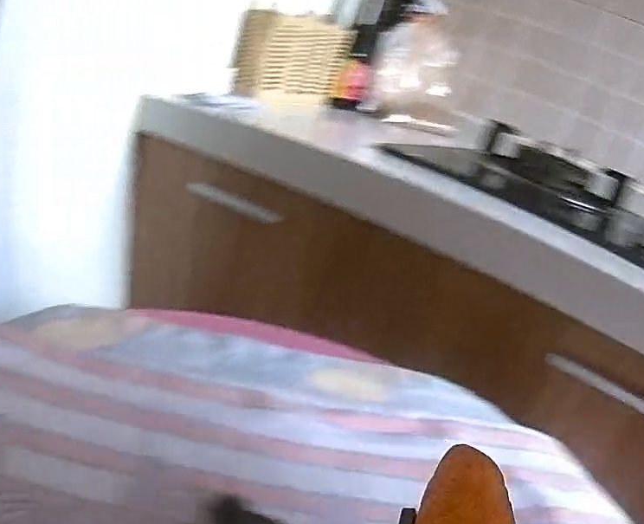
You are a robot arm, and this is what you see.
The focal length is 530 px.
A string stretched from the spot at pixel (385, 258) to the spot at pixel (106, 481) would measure 356 mm.
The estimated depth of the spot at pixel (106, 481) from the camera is 241 mm.
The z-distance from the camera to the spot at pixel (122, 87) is 673 mm.
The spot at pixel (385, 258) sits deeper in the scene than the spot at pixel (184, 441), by 253 mm.
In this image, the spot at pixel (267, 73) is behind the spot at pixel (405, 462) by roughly 486 mm.
